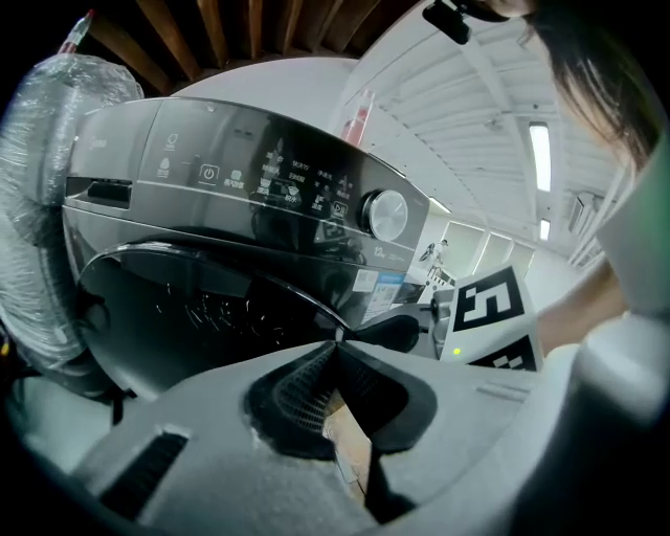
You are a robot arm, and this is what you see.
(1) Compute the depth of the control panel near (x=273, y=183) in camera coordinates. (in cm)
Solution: 14 cm
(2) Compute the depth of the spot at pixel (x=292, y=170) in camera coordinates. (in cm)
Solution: 14 cm
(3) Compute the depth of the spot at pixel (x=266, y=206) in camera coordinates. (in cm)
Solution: 14 cm
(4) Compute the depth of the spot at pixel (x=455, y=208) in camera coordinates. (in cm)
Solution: 447 cm
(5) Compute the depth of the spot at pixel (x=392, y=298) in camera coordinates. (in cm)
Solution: 28 cm
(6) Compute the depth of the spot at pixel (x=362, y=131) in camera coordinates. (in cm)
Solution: 26 cm
